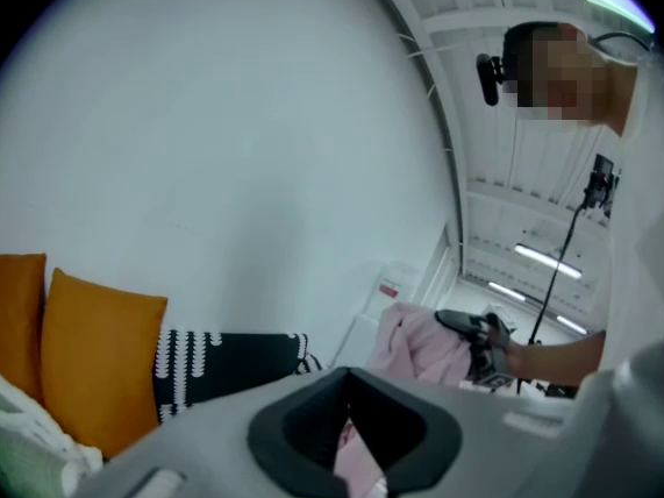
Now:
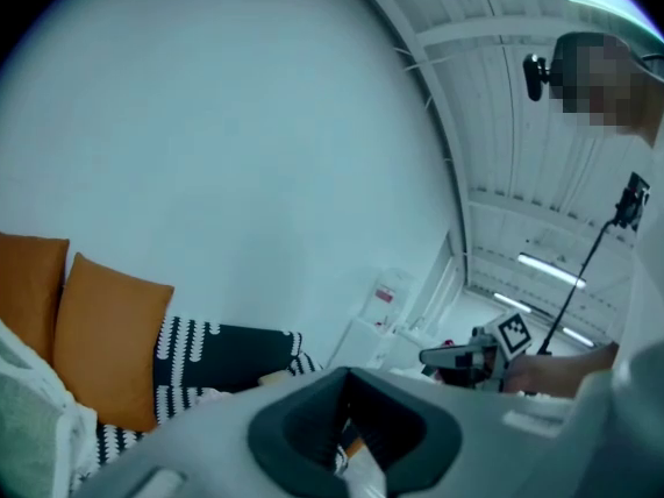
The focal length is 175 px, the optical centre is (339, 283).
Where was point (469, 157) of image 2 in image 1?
[469, 148]
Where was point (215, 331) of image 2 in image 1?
[217, 341]
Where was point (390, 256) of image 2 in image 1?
[392, 249]
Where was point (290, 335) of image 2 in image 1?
[295, 338]
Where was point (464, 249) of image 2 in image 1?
[460, 239]
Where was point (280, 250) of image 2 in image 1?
[283, 248]
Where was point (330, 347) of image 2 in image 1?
[334, 346]
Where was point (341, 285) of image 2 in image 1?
[345, 282]
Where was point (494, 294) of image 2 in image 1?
[489, 283]
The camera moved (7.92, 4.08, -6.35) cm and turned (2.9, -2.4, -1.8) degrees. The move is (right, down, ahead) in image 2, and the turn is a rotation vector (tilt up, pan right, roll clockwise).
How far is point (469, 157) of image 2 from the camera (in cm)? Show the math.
Match in image 1: (469, 148)
Lens distortion: too large to triangulate
Estimated depth: about 155.2 cm
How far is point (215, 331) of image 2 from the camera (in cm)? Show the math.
Match in image 1: (217, 341)
Lens distortion: too large to triangulate
Estimated depth: about 71.5 cm
